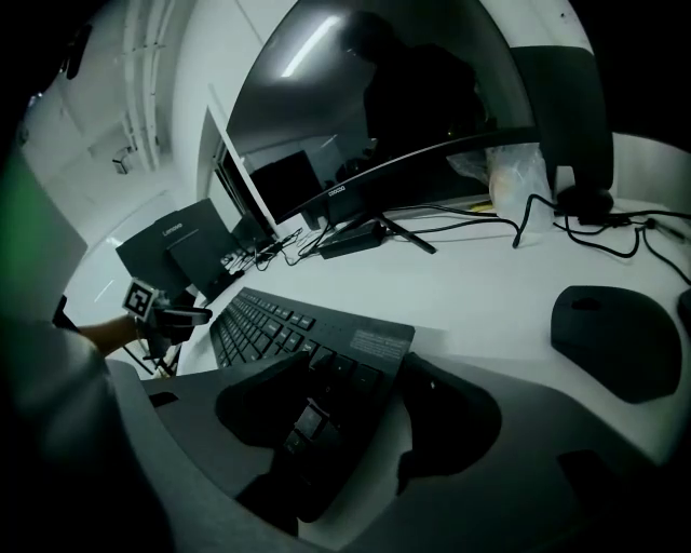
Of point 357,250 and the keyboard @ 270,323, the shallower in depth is the keyboard @ 270,323.
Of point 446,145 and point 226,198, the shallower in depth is point 446,145.
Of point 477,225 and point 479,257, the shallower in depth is point 479,257.
